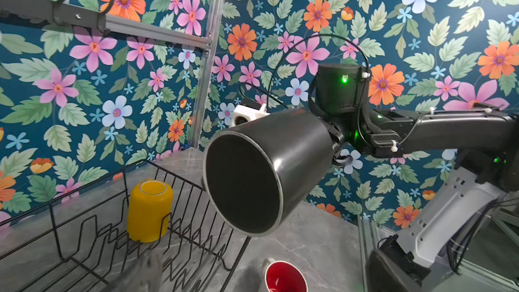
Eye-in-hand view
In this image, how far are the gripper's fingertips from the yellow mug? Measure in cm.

42.0 cm

